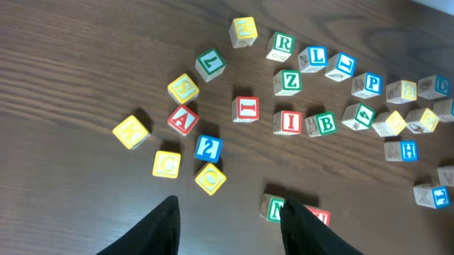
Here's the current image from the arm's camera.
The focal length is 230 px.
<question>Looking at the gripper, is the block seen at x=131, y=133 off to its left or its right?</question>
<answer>left</answer>
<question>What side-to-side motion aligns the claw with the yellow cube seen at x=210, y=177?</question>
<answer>left by 2.2 centimetres</answer>
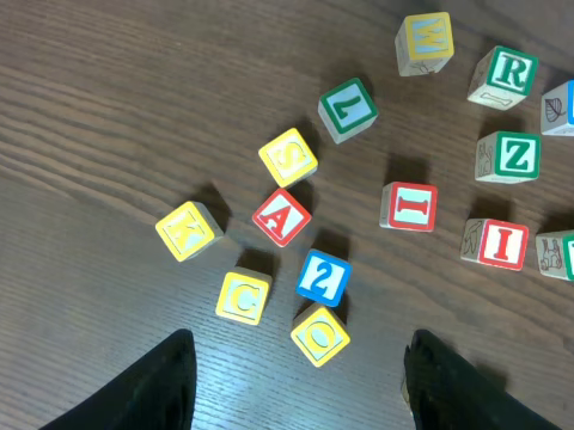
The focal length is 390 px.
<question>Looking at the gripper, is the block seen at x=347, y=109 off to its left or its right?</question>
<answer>right</answer>
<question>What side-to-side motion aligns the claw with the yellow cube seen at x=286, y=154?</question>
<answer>left by 0.7 centimetres</answer>
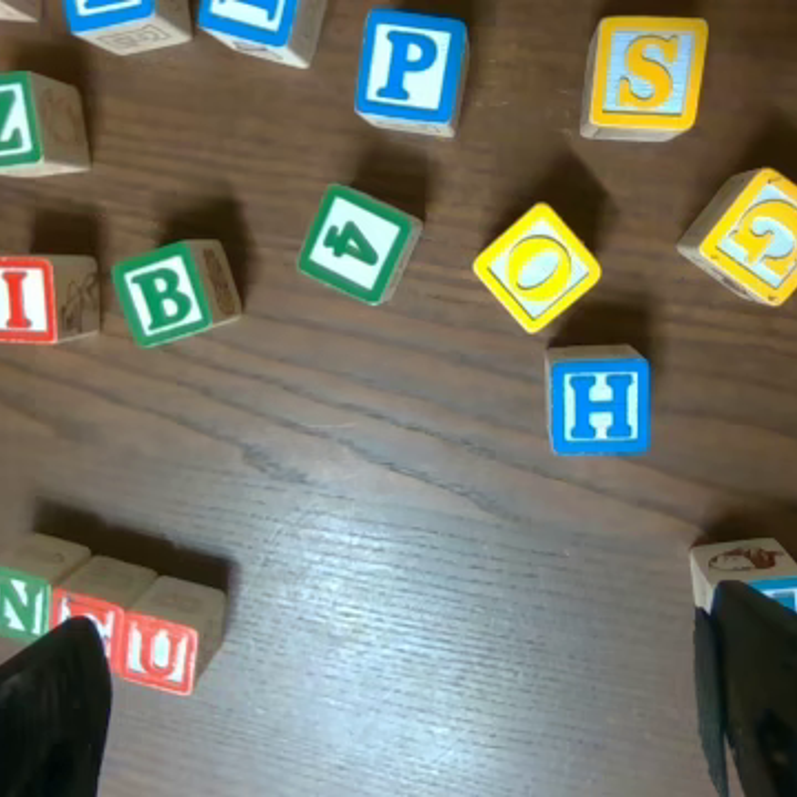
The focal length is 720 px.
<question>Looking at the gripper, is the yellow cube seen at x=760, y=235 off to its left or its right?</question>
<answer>right</answer>
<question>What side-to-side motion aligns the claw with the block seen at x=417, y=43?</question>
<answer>right by 0.9 centimetres</answer>
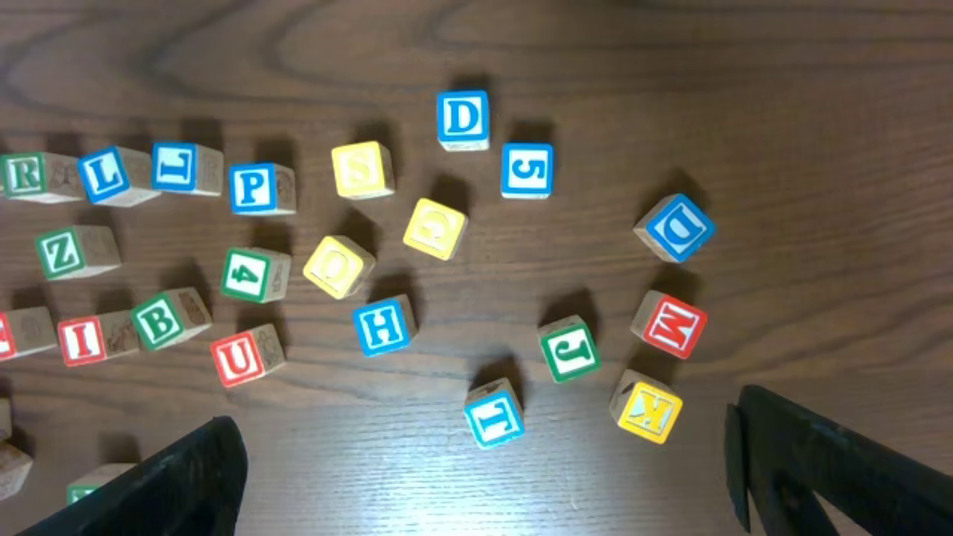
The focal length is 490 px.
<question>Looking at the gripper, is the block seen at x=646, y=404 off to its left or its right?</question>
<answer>right</answer>
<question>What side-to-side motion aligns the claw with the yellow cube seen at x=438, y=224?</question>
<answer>left by 2.2 centimetres</answer>
